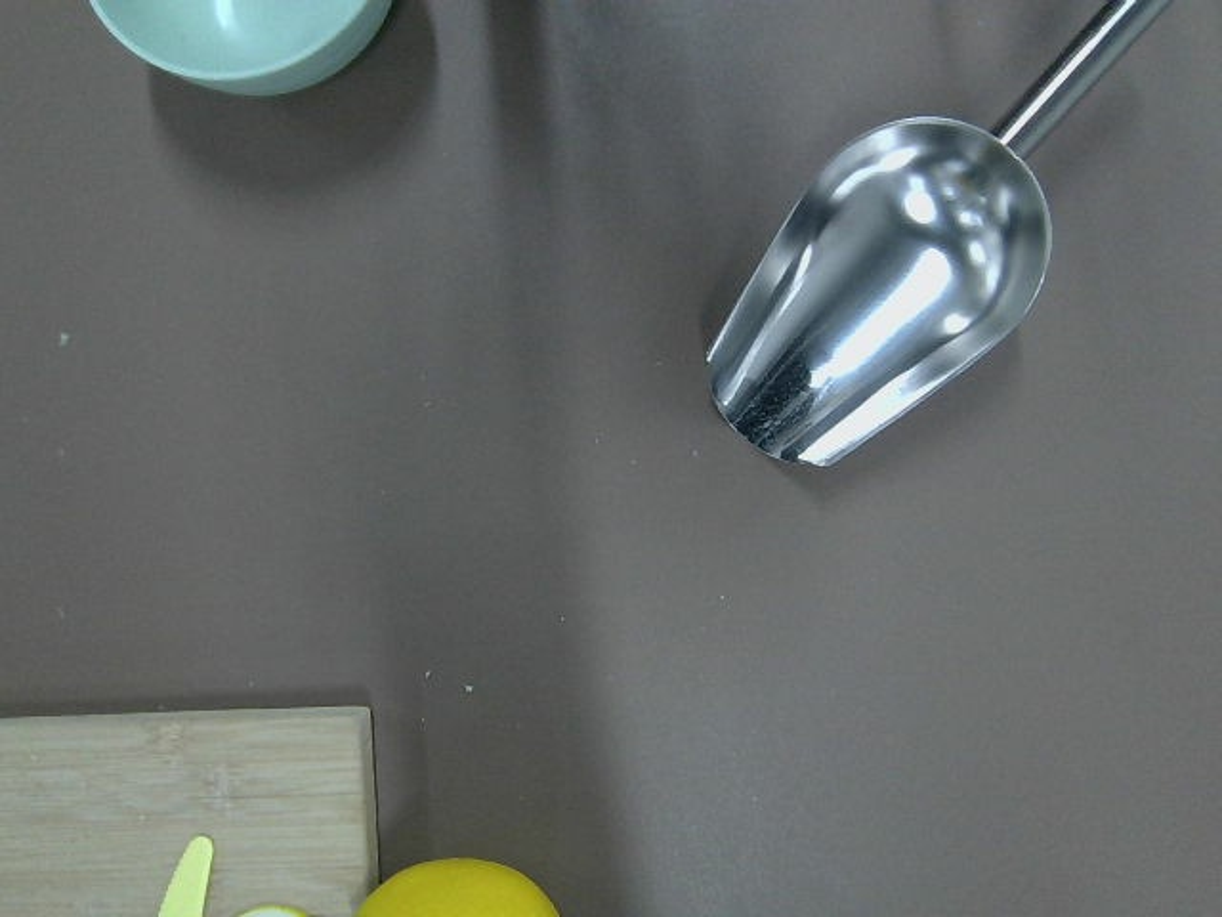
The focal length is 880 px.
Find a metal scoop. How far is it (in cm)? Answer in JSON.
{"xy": [909, 258], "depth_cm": 35.9}
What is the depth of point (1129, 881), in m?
0.369
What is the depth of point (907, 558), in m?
0.379
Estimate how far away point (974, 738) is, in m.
0.375
